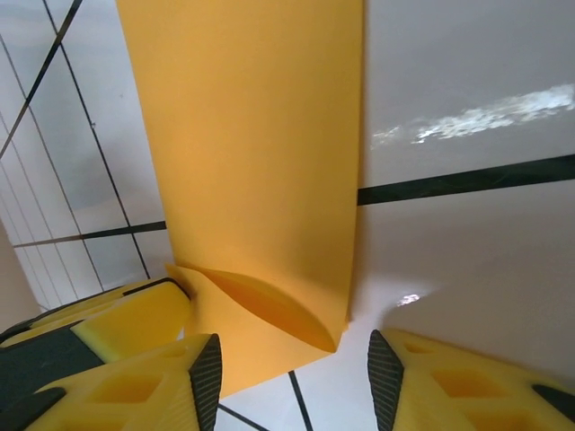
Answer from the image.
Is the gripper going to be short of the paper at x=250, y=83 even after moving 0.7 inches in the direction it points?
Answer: yes
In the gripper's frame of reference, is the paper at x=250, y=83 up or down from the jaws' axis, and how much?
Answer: up by 2.5 inches
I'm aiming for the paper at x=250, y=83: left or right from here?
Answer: left
